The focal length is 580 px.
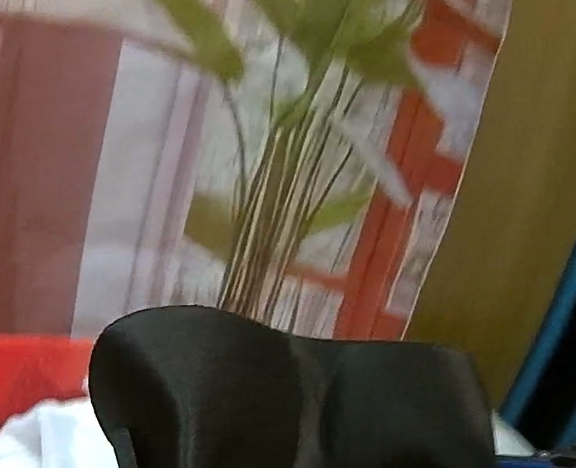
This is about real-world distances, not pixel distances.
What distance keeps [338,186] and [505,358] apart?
0.398 m

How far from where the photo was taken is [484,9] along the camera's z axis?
56.3cm

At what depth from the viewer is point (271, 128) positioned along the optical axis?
53.6cm

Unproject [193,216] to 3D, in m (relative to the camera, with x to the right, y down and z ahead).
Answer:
(-0.088, -0.017, 0.540)

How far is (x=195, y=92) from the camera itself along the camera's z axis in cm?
50.0

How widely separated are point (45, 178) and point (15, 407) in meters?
0.236

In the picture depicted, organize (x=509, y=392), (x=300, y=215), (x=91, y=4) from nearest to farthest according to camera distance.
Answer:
(x=91, y=4) → (x=300, y=215) → (x=509, y=392)

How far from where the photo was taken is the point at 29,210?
482mm

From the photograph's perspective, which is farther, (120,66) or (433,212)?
(433,212)

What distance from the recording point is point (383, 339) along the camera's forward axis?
66.8cm

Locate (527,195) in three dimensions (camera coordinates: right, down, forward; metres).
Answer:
(0.304, -0.059, 0.691)

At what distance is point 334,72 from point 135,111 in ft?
0.616

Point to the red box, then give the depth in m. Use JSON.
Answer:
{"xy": [10, 388], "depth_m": 0.302}

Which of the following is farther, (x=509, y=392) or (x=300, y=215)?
(x=509, y=392)

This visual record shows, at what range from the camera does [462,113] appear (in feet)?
1.964

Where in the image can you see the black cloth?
(261, 404)

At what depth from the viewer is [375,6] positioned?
52.5 cm

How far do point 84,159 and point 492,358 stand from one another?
0.598m

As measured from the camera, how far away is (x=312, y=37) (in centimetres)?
51.8
